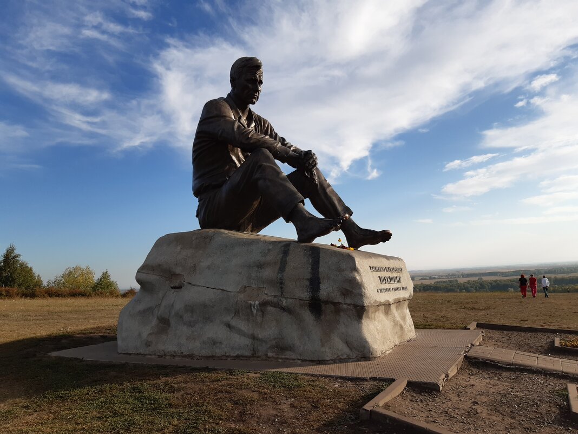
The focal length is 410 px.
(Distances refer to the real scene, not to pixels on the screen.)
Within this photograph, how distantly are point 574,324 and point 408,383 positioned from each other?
27.1ft

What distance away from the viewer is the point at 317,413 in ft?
9.90

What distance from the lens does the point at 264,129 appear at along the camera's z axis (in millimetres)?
6965

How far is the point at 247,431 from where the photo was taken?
2.74 m

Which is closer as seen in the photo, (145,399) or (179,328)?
(145,399)

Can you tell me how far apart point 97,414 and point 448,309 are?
42.2 feet

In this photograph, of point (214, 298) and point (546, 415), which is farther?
point (214, 298)

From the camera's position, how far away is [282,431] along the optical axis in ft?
8.97

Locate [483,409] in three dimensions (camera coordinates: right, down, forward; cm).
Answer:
(153, 151, 321)

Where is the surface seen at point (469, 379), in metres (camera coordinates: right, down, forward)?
(1.81, 1.62, 4.10)

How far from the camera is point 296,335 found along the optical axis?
4.60m

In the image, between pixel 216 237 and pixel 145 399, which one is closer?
pixel 145 399

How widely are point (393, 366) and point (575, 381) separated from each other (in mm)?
1786

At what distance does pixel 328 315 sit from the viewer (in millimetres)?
4570

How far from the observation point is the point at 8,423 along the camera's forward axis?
312cm

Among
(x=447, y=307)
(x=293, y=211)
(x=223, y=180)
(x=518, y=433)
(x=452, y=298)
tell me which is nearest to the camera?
(x=518, y=433)

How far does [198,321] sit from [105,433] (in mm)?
2271

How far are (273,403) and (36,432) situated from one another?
1681 millimetres

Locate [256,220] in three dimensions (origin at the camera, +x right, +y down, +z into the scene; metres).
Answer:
(-0.51, 0.05, 6.40)

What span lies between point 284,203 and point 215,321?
5.42 feet

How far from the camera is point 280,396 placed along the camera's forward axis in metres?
3.37

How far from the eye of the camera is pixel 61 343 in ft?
22.2

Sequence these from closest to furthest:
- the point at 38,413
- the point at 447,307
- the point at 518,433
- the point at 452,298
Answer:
1. the point at 518,433
2. the point at 38,413
3. the point at 447,307
4. the point at 452,298
